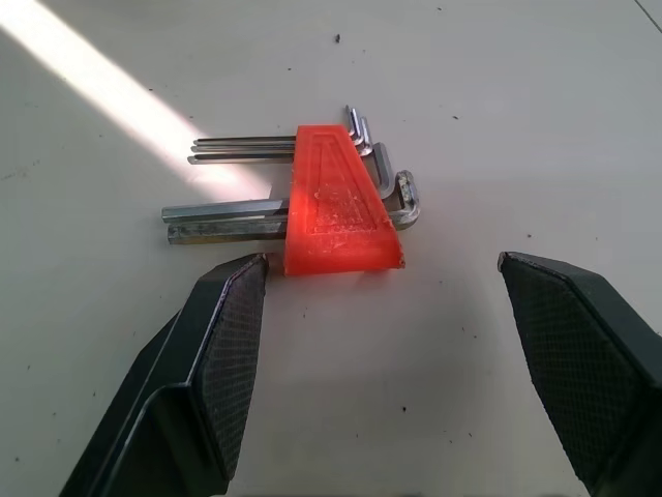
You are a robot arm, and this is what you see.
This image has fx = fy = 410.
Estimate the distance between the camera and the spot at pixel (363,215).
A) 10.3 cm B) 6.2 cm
A)

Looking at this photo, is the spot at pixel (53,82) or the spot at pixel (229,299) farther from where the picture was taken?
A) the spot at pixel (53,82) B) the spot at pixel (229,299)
A)

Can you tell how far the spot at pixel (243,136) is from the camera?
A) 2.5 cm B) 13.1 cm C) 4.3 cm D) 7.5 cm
B)

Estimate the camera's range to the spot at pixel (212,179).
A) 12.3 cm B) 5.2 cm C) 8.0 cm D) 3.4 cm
A)

